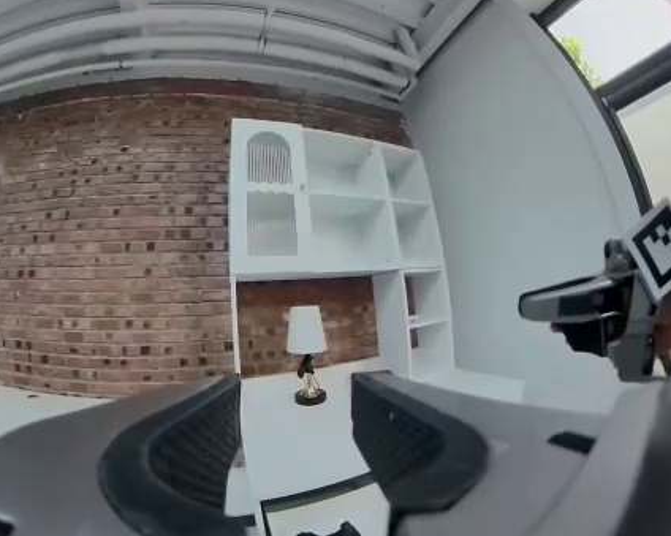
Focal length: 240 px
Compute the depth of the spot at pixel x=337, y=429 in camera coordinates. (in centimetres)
68.0 cm.

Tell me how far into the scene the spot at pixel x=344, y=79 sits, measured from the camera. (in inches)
53.4 in.

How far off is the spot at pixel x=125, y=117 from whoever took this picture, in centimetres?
90.0 cm.

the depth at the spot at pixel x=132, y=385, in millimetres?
789 mm.

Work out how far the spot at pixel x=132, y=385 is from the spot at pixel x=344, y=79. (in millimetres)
2141 mm.

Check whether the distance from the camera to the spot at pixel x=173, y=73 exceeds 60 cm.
Yes.

